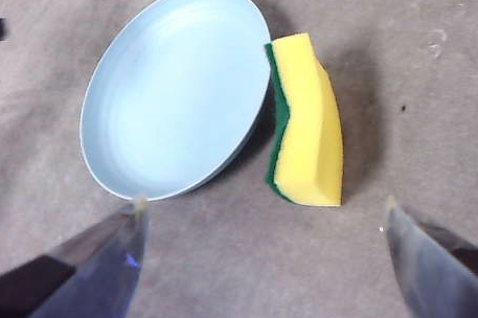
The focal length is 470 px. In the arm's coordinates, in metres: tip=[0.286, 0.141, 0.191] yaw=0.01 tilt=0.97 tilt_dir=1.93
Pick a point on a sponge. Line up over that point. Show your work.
Sponge: pixel (305, 168)
Where the gripper would land: (402, 304)
Offset right in the picture ≈ -0.032 m
Offset up in the picture ≈ 0.065 m
Picture right, in the arm's axes = (cos(yaw), sin(yaw)) = (cos(0.01), sin(0.01)) = (1.000, 0.010)
Picture up, in the arm's axes = (-sin(yaw), cos(yaw)) = (-0.010, 1.000)
Move = offset right · picture right + offset up · picture up = -0.032 · (1.000, 0.010) + 0.065 · (-0.010, 1.000) = (-0.033, 0.065) m
New position = tip + move = (0.286, 0.141) + (-0.033, 0.065) = (0.253, 0.206) m
Distance to move = √((-0.033)² + 0.065²) = 0.073 m
Already lined up (within 0.02 m)? 0.073 ≥ 0.02, so no
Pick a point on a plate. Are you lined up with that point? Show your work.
Plate: pixel (175, 94)
Where the gripper would land: (402, 304)
Offset right in the picture ≈ -0.178 m
Offset up in the picture ≈ 0.187 m
Picture right, in the arm's axes = (cos(yaw), sin(yaw)) = (cos(0.01), sin(0.01)) = (1.000, 0.010)
Picture up, in the arm's axes = (-sin(yaw), cos(yaw)) = (-0.010, 1.000)
Move = offset right · picture right + offset up · picture up = -0.178 · (1.000, 0.010) + 0.187 · (-0.010, 1.000) = (-0.180, 0.185) m
New position = tip + move = (0.286, 0.141) + (-0.180, 0.185) = (0.106, 0.326) m
Distance to move = √((-0.180)² + 0.185²) = 0.258 m
Lined up (within 0.02 m)? 0.258 ≥ 0.02, so no
